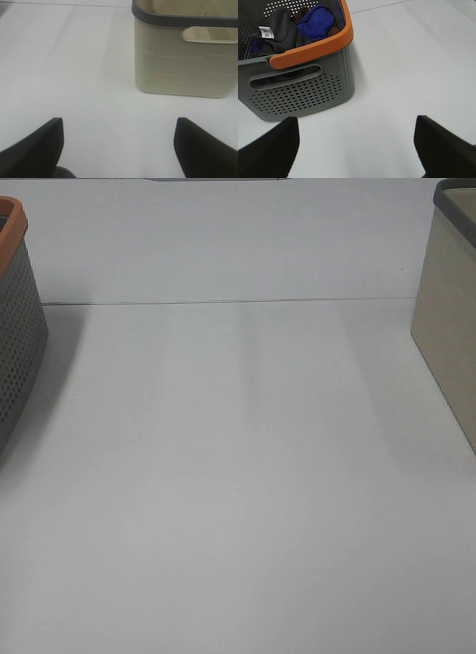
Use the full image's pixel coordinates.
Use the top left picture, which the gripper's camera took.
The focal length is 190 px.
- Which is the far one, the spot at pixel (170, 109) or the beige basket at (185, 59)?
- The spot at pixel (170, 109)
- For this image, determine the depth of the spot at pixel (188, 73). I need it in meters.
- About 0.352 meters
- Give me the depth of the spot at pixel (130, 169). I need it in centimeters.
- About 32.5 centimeters
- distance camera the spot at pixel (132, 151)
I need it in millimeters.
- About 345 millimeters
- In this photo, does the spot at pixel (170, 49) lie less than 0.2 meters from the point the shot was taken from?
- No
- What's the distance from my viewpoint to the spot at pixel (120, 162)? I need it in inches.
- About 13.1 inches
